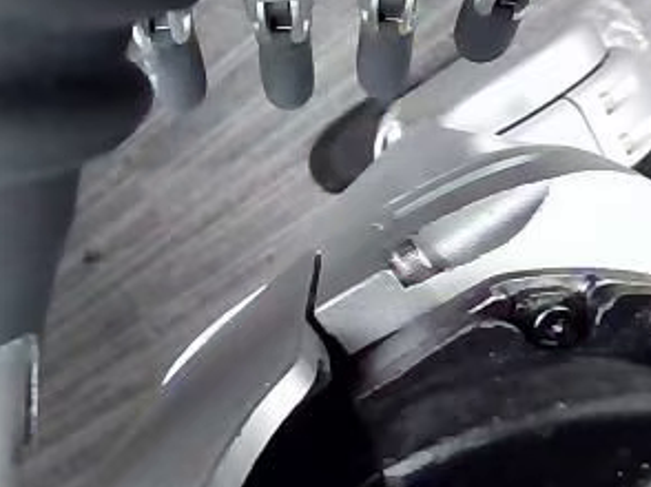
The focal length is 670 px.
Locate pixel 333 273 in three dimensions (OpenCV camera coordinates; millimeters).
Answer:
(1, 6, 126)

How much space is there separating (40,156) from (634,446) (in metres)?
0.077

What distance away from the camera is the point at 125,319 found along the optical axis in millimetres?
720

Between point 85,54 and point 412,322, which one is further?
point 412,322

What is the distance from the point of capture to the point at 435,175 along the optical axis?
168mm

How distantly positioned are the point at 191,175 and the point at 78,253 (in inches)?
6.39

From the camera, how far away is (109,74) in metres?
0.055

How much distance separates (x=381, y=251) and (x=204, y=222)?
1.845ft

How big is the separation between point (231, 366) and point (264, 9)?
8.4 centimetres

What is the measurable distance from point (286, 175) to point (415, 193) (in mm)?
488

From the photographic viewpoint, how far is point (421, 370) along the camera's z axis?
0.103m

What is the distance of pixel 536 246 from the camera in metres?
0.118

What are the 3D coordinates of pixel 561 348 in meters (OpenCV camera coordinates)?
(0.034, 0.016, 0.099)

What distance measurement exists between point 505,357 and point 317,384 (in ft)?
0.093

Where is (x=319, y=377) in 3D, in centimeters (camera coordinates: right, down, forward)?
(-0.1, 2.1, 10.2)

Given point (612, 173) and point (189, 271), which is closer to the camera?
point (612, 173)

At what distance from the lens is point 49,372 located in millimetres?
759

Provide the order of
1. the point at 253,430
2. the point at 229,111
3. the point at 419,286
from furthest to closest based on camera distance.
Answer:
the point at 229,111 > the point at 419,286 > the point at 253,430

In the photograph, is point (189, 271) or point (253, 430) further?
point (189, 271)

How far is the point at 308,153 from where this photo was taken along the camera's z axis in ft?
2.065

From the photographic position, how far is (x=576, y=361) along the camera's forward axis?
3.77 inches

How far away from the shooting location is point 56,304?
0.732m

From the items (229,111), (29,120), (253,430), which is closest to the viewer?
(29,120)
